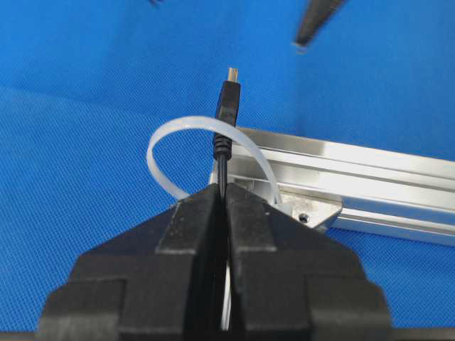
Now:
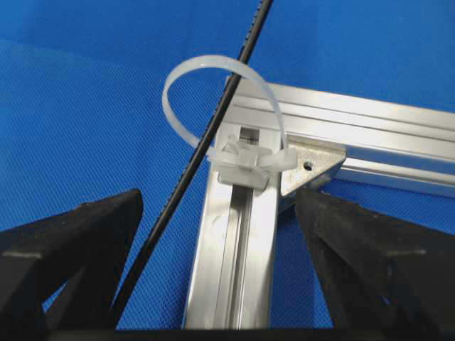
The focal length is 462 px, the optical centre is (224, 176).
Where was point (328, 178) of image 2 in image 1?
[324, 228]
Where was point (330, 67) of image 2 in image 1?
[326, 110]
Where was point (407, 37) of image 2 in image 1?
[404, 78]
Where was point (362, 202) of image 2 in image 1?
[361, 253]
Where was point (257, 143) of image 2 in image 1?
hidden
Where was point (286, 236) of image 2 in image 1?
hidden
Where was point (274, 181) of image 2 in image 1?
hidden
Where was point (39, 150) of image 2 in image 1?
[27, 199]
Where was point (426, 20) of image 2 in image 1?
[423, 61]
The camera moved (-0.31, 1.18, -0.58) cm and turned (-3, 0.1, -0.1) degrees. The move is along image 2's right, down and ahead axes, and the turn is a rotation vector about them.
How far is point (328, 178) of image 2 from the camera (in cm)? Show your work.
Same point in image 1: (324, 228)
Lens distortion: small
Corrected for the turn = (324, 228) rotated by (3, -0.1, 0.1) degrees = (323, 204)
Shift in y = 204 - 178 = 26 px
Pixels from centre = 204 - 176 = 28 px
Depth = (focal length * move down - pixels from centre * move ahead) / shift = (462 * 1.18 - 28 * (-0.58)) / 26 = (545.16 - (-16.24)) / 26 = 561.4 / 26 = 21.6 cm
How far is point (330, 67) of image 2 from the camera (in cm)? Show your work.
Same point in image 1: (326, 110)
Lens distortion: small
Corrected for the turn = (326, 110) rotated by (3, -0.1, 0.1) degrees = (326, 85)
Shift in y = 85 - 67 = 18 px
Pixels from centre = 85 - 176 = -91 px
Depth = (focal length * move down - pixels from centre * move ahead) / shift = (462 * 1.18 - (-91) * (-0.58)) / 18 = (545.16 - 52.78) / 18 = 492.38 / 18 = 27.4 cm
